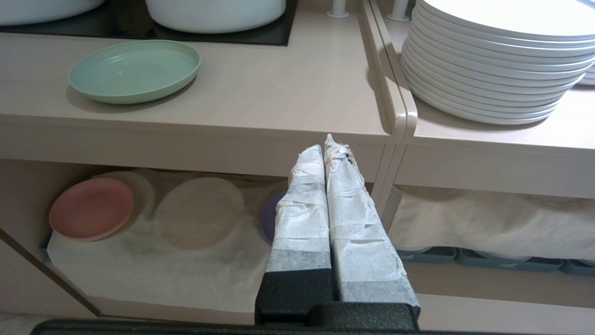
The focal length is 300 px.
Depth estimate for the surface at <7, 212>, please. Answer in millimeters. A rough figure will do. -> 665 millimeters
dist the surface at <562, 308> to the surface at <7, 212>? Answer in millimeters. A rough figure will do. -> 1347 millimeters
the depth at the surface at <562, 308>? Answer in millimeters. A rough figure will do. -> 742 millimeters
which one is more distant the surface at <233, 259> or the surface at <325, 45> -> the surface at <233, 259>
How far is the surface at <309, 22> from me, looking through this camera? Answer in millimeters. A rough figure will do. -> 674 millimeters
Along the viewing direction, how far away is the surface at <14, 210>? Answer in millimeters. A rough figure will do. -> 679 millimeters
distance camera the surface at <201, 263>
Answer in millimeters. A rough figure will do. -> 724 millimeters
